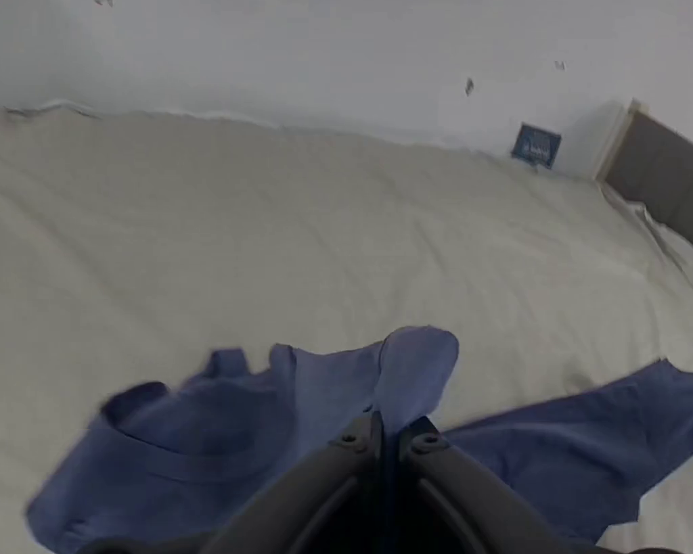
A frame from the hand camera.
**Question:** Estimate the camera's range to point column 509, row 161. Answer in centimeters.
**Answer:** Around 99.7 centimeters.

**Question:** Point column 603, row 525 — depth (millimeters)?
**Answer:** About 229 millimeters.

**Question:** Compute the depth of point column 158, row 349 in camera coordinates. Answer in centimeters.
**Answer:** The camera is 33.3 centimeters from point column 158, row 349.

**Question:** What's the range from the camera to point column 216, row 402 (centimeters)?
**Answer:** It's about 28.3 centimeters away.

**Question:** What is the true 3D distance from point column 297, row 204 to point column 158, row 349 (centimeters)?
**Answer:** Roughly 31.1 centimeters.

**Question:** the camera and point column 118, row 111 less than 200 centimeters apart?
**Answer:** yep

